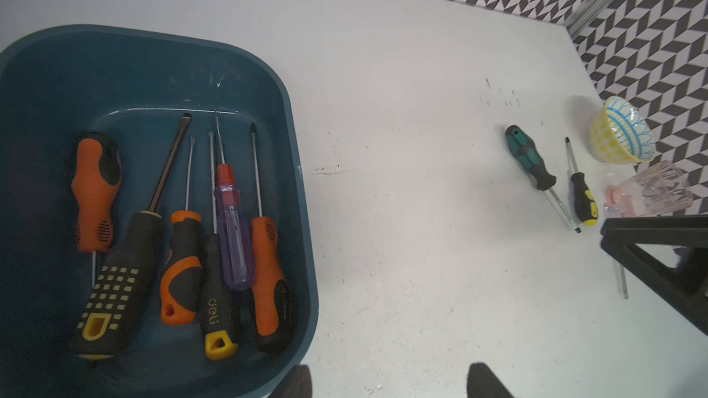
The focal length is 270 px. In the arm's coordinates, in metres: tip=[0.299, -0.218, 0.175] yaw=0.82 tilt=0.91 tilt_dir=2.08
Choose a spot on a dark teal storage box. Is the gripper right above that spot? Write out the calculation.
Dark teal storage box: at (75, 79)
Going straight down, the gripper lands at: (307, 346)
Gap right in the image ≈ -0.187 m
Gap up in the image ≈ 0.171 m
Image right, in the arm's axes = (cos(yaw), sin(yaw)) = (cos(0.82), sin(0.82)) = (0.682, 0.731)
Image up, in the arm's axes = (-sin(yaw), cos(yaw)) = (-0.731, 0.682)
Move = gap right · image right + gap up · image up = -0.187 · (0.682, 0.731) + 0.171 · (-0.731, 0.682) = (-0.253, -0.020) m
Target = tip + move = (0.299, -0.218) + (-0.253, -0.020) = (0.046, -0.238) m
Length of the move = √((-0.253)² + (-0.020)²) = 0.254 m
Lined up (within 0.02 m)? 0.254 ≥ 0.02, so no
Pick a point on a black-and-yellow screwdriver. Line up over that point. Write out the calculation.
Black-and-yellow screwdriver: at (107, 325)
Going straight down, the gripper lands at: (307, 346)
Gap right in the image ≈ -0.131 m
Gap up in the image ≈ 0.016 m
Image right, in the arm's axes = (cos(yaw), sin(yaw)) = (cos(0.82), sin(0.82)) = (0.682, 0.731)
Image up, in the arm's axes = (-sin(yaw), cos(yaw)) = (-0.731, 0.682)
Move = gap right · image right + gap up · image up = -0.131 · (0.682, 0.731) + 0.016 · (-0.731, 0.682) = (-0.101, -0.085) m
Target = tip + move = (0.299, -0.218) + (-0.101, -0.085) = (0.198, -0.303) m
Length of the move = √((-0.101)² + (-0.085)²) = 0.132 m
Lined up to begin with (within 0.02 m)? 0.132 ≥ 0.02, so no
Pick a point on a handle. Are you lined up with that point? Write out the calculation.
Handle: at (522, 149)
Going straight down, the gripper lands at: (307, 346)
Gap right in the image ≈ 0.279 m
Gap up in the image ≈ 0.237 m
Image right, in the arm's axes = (cos(yaw), sin(yaw)) = (cos(0.82), sin(0.82)) = (0.682, 0.731)
Image up, in the arm's axes = (-sin(yaw), cos(yaw)) = (-0.731, 0.682)
Move = gap right · image right + gap up · image up = 0.279 · (0.682, 0.731) + 0.237 · (-0.731, 0.682) = (0.017, 0.366) m
Target = tip + move = (0.299, -0.218) + (0.017, 0.366) = (0.316, 0.148) m
Length of the move = √(0.017² + 0.366²) = 0.366 m
Lined up (within 0.02 m)? 0.366 ≥ 0.02, so no
